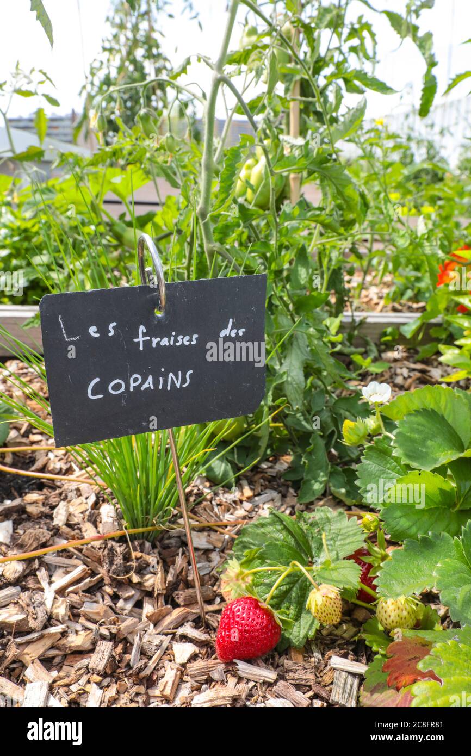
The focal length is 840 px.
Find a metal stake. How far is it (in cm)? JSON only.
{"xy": [171, 436], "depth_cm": 45.3}
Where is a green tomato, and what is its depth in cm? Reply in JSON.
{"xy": [263, 185], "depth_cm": 60.7}
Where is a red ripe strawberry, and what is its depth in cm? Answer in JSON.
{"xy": [246, 630], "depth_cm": 44.8}
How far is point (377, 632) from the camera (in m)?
0.465
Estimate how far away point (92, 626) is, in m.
0.487
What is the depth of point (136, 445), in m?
0.516
